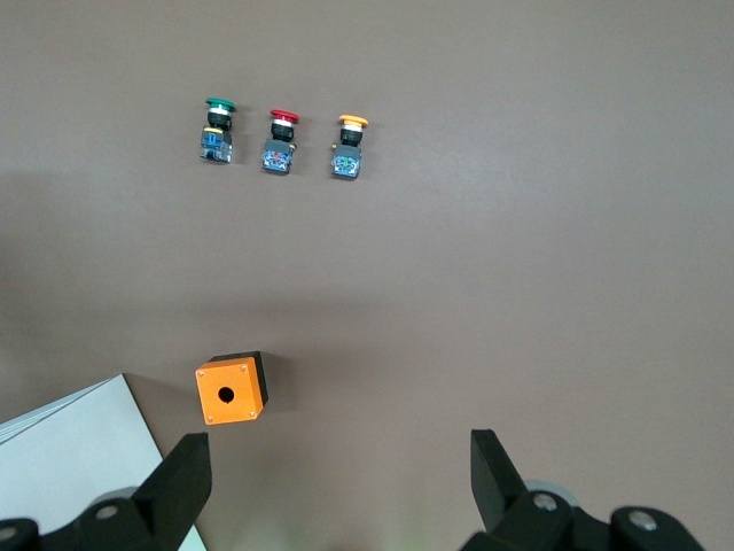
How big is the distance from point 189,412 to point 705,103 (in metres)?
0.84

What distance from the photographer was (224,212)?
2.054 feet

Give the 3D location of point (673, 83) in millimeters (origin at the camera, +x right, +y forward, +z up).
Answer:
(404, 584, 258)

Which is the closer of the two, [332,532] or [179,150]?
[179,150]

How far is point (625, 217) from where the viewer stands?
608mm

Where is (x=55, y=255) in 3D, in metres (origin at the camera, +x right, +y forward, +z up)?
(-0.458, 0.641, 0.032)

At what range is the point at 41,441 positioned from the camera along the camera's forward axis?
47.6 centimetres

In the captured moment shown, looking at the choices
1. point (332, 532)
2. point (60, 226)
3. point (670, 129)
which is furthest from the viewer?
point (332, 532)

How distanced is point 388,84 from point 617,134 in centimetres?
31.7

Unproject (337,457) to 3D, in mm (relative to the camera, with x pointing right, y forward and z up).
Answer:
(-48, 667, -271)

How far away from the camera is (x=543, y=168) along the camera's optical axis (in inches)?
23.77

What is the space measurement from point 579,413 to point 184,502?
0.65m

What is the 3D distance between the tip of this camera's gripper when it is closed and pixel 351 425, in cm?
52.1

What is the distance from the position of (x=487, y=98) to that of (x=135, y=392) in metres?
0.66

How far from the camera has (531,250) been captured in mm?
618

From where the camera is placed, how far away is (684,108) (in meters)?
0.59

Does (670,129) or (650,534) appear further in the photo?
(670,129)

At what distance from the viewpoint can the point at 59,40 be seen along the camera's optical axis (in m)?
0.60

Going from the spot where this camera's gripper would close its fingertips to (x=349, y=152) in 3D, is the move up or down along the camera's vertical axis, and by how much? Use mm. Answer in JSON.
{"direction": "up", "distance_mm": 224}

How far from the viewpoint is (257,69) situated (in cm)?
60.0

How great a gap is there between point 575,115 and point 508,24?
149mm

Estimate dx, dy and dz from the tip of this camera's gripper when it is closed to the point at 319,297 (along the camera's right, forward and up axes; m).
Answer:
(-0.061, 0.473, 0.030)

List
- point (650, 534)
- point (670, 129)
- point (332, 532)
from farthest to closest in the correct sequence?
point (332, 532) > point (670, 129) > point (650, 534)

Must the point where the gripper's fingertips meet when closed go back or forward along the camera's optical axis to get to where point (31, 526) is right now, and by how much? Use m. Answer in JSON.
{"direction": "back", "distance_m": 0.064}

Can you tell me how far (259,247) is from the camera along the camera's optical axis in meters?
0.63

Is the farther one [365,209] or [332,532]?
[332,532]

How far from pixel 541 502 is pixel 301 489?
0.65 m
